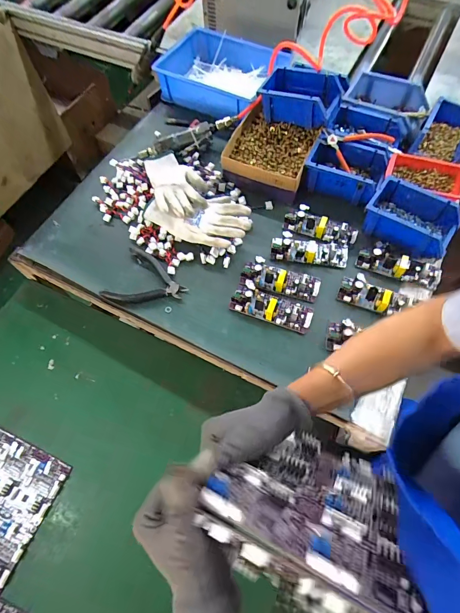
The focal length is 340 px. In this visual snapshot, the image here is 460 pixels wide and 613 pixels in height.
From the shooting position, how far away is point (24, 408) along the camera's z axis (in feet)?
2.008

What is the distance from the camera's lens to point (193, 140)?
0.777m

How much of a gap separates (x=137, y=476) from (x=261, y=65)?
3.253ft

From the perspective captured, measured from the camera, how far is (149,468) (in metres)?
0.565

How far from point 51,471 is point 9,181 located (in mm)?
1395

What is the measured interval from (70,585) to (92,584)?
1.31 inches

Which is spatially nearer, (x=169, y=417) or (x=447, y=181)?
(x=169, y=417)

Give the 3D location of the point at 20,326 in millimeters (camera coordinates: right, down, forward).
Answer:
(-434, 41, 699)

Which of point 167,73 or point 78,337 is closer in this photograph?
point 78,337

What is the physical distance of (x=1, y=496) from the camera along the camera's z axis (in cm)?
54.4

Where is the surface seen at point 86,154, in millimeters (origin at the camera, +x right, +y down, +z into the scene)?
(-758, -805, 1777)

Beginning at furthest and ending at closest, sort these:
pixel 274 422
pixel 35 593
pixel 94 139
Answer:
1. pixel 94 139
2. pixel 35 593
3. pixel 274 422

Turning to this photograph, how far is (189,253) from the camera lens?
659mm

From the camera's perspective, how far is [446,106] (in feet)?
2.325

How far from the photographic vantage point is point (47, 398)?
2.034 ft

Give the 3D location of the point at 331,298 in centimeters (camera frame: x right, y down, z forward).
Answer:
(18.4, -1.4, 60.9)

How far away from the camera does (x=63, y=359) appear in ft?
2.148

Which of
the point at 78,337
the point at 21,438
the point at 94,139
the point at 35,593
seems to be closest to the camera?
the point at 35,593

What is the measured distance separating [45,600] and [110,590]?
95mm

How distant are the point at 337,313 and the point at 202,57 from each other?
841 millimetres

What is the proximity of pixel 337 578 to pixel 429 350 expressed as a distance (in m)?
0.233

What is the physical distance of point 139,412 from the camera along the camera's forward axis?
0.608 m

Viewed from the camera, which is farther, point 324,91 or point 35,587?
point 324,91
